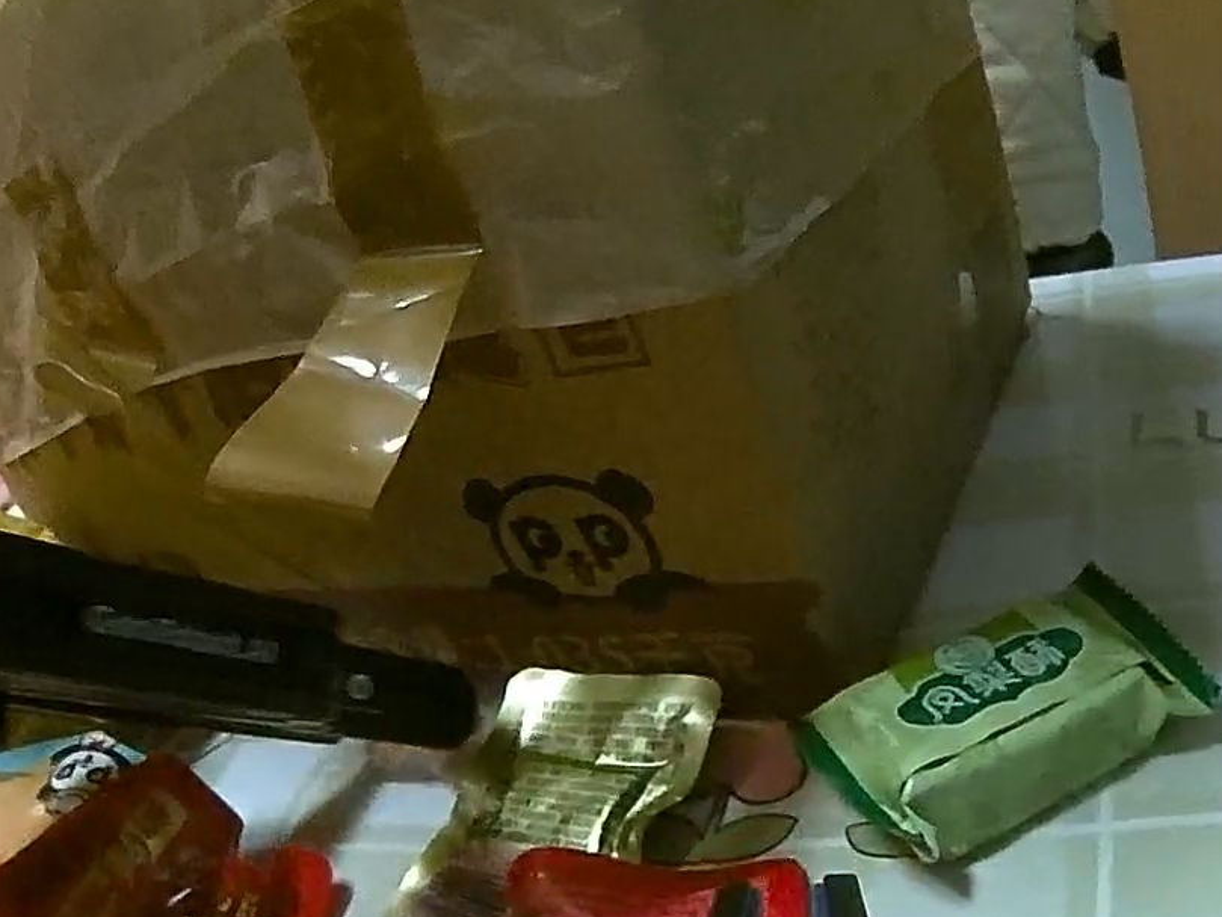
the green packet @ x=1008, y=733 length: 0.069 metres
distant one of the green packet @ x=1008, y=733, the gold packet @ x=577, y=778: the gold packet
